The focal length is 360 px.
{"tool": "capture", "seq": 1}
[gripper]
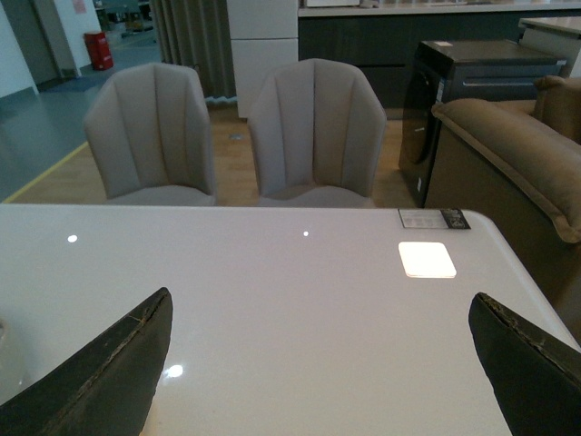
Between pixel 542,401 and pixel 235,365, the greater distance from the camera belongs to pixel 235,365.
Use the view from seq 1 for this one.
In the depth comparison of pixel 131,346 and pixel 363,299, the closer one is pixel 131,346.
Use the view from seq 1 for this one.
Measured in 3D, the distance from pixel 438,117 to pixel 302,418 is 171.8cm.
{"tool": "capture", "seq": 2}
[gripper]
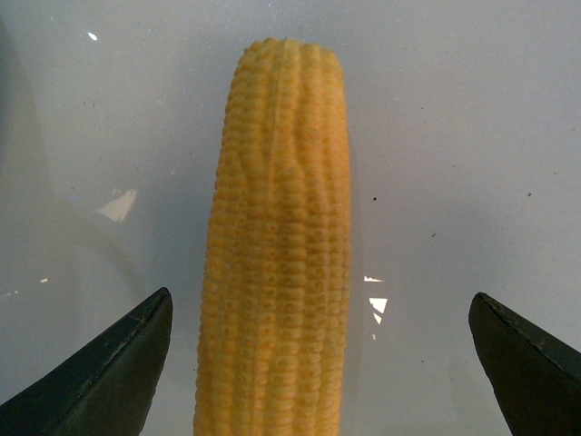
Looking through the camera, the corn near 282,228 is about 10.5cm away.
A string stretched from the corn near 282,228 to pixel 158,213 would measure 8.1cm.
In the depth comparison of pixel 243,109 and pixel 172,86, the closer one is pixel 243,109.
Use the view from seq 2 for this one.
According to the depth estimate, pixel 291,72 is 11.0cm from the camera.
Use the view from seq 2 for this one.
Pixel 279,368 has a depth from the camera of 10.4cm.
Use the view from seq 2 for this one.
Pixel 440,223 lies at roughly 15.3cm from the camera.
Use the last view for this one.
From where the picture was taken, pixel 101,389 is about 6.9cm away.
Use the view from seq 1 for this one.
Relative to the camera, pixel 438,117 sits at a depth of 179.3cm.
